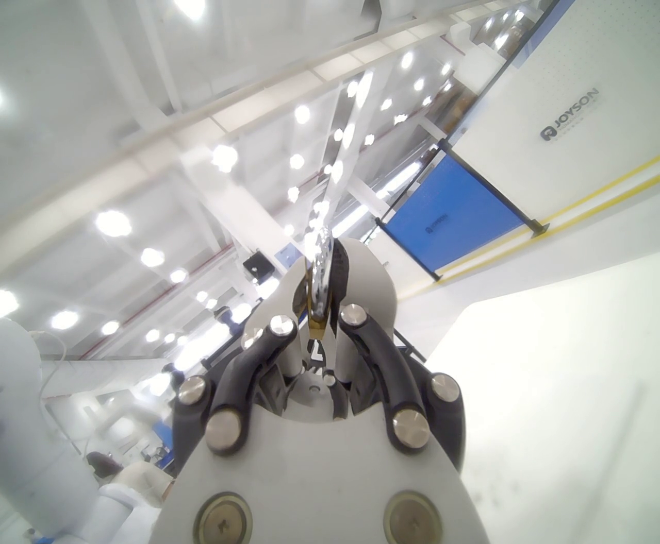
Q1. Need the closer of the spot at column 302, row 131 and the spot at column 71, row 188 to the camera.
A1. spot at column 71, row 188

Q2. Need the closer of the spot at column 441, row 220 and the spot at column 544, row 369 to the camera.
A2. spot at column 544, row 369

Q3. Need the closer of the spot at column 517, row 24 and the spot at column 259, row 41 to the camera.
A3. spot at column 259, row 41

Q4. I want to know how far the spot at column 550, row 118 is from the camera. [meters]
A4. 1.56

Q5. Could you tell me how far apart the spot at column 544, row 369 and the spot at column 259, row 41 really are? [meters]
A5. 4.46

